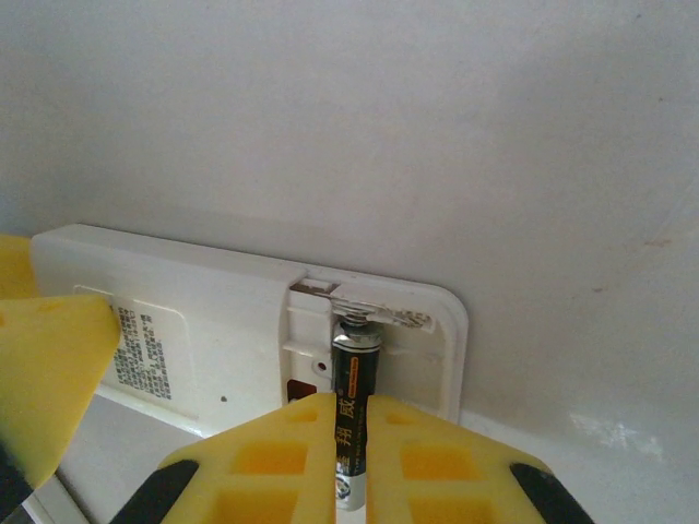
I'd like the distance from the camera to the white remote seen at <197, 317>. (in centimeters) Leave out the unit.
9.9
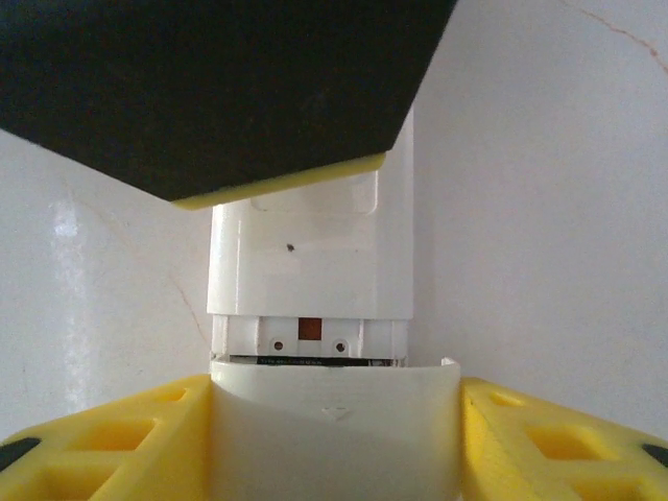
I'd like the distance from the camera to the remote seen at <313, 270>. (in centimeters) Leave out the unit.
10.0
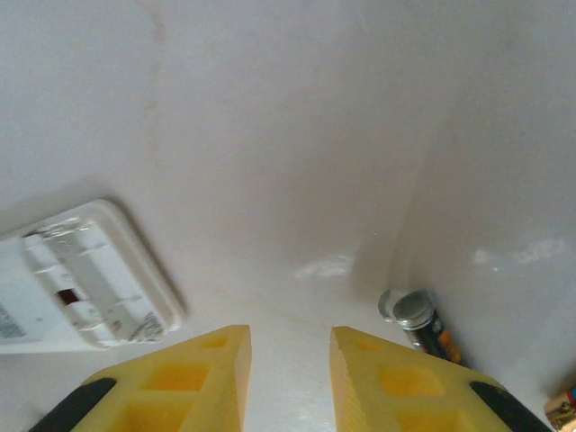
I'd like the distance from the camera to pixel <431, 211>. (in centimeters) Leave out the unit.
8.0
